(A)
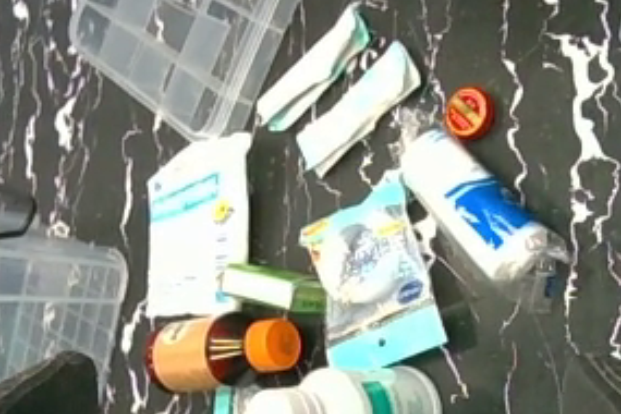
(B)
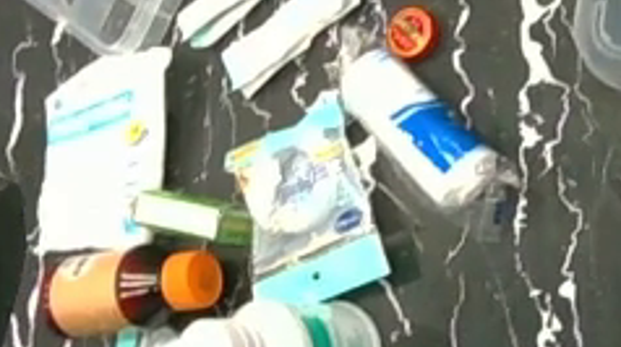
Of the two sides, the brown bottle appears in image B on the left.
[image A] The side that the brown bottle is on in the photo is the left.
